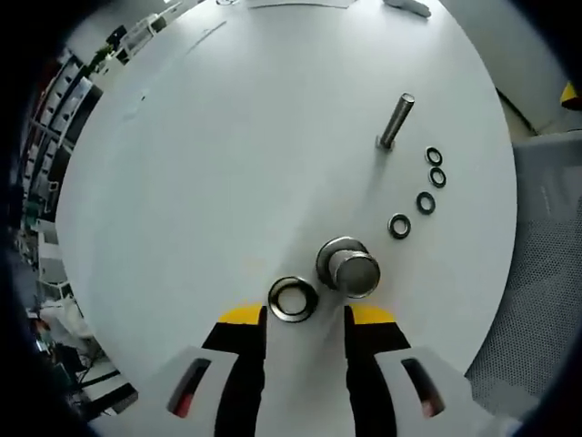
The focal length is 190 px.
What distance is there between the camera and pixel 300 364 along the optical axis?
0.13 metres

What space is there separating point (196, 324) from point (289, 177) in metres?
0.16

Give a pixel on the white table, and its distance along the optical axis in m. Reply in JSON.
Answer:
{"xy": [227, 164], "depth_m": 0.159}

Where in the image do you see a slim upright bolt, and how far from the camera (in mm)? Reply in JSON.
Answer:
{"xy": [396, 120], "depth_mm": 109}

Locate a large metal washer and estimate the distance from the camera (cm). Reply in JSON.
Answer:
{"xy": [293, 299], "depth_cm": 13.8}

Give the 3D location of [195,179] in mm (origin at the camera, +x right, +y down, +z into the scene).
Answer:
(-101, -39, 160)

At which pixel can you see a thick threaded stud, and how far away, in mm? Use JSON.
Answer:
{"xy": [348, 267], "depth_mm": 73}

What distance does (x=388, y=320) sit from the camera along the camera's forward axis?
0.08 meters

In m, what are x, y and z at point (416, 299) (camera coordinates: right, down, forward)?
(0.093, 0.064, 0.127)

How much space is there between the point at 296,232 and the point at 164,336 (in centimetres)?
18.9

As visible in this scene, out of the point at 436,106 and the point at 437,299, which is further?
the point at 436,106

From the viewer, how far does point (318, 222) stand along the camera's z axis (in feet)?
0.47

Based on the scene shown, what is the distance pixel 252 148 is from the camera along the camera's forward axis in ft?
0.52

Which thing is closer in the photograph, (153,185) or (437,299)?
(437,299)

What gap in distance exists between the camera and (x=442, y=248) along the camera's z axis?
0.13 m

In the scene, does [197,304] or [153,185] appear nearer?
[197,304]

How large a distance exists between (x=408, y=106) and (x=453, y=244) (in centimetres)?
12.0

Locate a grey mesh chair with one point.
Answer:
[546, 228]

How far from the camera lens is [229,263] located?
0.479ft

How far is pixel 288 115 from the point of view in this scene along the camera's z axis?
0.526ft

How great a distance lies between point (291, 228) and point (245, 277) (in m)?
0.05

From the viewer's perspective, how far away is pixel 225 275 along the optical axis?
0.14 metres
